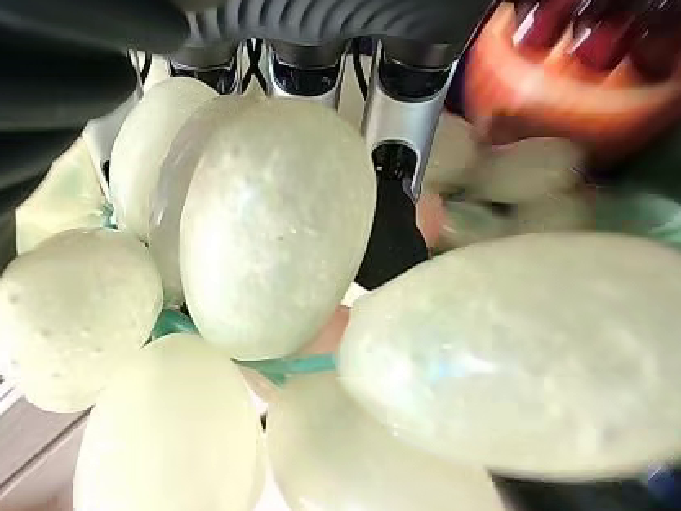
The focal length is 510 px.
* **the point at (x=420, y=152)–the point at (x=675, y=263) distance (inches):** 2.7
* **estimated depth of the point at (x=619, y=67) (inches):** 10.6
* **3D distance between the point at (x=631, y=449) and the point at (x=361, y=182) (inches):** 2.2
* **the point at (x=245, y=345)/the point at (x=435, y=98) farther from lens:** point at (x=435, y=98)
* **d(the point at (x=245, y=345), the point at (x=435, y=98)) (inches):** 2.9
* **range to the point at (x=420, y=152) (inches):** 5.3
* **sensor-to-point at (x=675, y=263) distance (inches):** 3.0
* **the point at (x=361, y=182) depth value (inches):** 3.4
